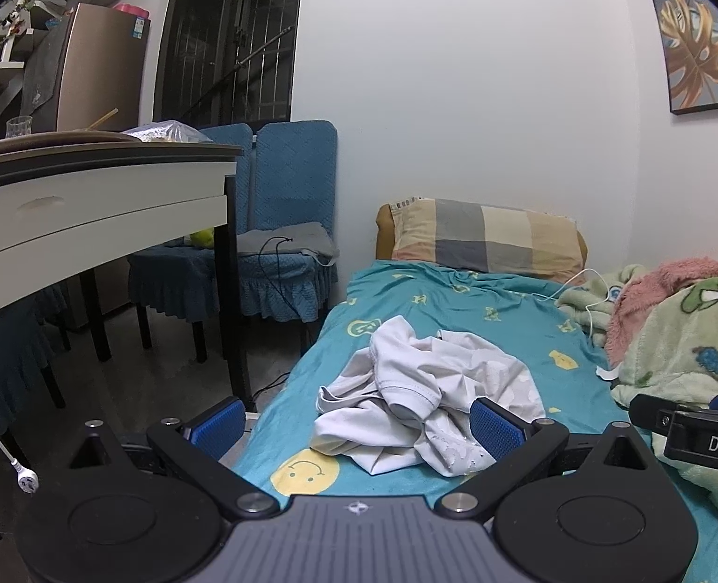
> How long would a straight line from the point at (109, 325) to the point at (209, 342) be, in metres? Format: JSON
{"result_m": 0.708}
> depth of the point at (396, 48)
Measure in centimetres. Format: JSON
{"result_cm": 128.7}
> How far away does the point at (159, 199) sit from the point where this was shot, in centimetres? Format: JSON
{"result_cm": 61.8}
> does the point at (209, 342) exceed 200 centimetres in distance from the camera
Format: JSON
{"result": false}
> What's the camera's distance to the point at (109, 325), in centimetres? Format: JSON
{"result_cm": 158.9}
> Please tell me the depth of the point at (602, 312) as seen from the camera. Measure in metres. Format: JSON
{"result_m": 0.714}
